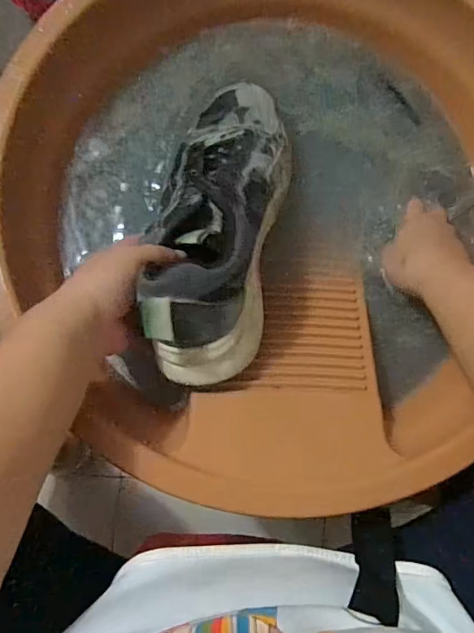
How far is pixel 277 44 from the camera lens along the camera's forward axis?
1.623 ft

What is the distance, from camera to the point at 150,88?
18.79 inches

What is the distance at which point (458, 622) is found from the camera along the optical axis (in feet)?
0.94

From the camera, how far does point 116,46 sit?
0.46 metres

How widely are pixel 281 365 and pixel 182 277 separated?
134 mm

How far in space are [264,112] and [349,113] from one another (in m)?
0.09

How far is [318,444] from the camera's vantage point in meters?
0.38

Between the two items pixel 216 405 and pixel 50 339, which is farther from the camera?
pixel 216 405

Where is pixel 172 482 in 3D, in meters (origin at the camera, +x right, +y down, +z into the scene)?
(-0.047, 0.123, 0.351)

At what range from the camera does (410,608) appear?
0.975ft

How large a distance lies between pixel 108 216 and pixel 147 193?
0.137 ft

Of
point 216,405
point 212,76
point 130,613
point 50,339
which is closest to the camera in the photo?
point 130,613

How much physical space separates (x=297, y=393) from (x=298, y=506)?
0.297ft

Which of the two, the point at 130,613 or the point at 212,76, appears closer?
the point at 130,613

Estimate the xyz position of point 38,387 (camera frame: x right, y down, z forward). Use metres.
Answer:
(-0.119, 0.043, 0.293)

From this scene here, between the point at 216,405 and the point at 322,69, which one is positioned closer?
the point at 216,405

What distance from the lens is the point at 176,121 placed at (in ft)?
1.53

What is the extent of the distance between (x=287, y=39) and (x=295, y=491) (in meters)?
0.43

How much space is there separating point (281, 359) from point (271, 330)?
1.09 inches

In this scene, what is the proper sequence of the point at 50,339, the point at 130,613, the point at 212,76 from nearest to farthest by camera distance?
the point at 130,613
the point at 50,339
the point at 212,76

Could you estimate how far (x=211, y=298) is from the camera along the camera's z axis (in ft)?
1.12

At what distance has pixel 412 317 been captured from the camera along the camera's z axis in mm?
438

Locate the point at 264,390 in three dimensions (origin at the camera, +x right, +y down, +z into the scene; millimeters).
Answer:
(23, 63, 402)
